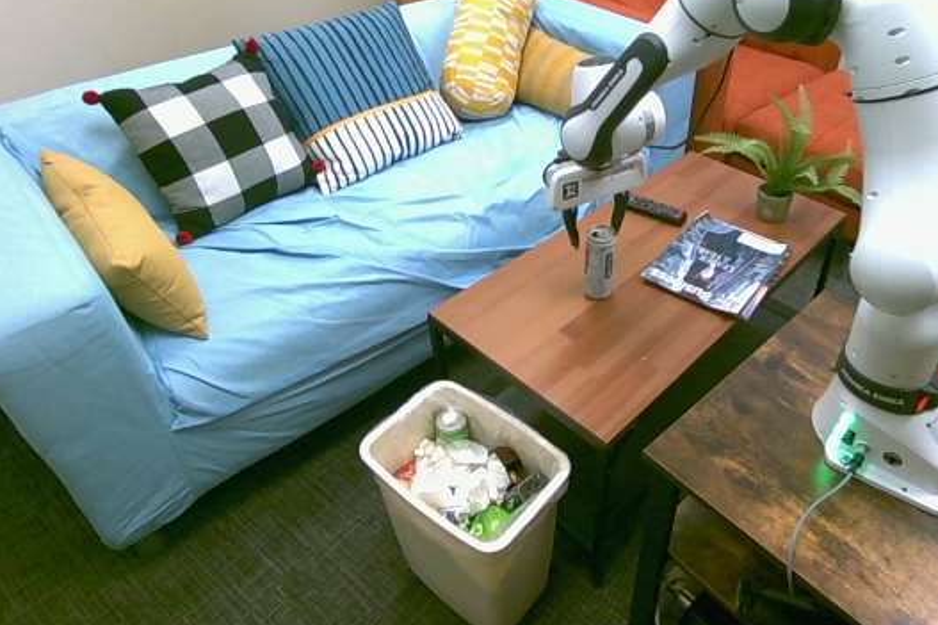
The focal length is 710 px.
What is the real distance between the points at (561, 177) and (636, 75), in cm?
29.9
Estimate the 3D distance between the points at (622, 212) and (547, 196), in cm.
16.7
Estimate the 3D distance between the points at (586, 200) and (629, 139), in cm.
20.8
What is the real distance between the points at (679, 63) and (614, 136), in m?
0.159
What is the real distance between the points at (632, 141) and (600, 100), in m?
0.106
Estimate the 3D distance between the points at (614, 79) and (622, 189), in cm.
34.1
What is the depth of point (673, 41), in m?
0.915
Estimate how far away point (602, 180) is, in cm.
125.3
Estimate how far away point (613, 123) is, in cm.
100.5
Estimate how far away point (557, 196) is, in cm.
121.9
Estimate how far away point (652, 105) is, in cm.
109.8
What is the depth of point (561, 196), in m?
1.223
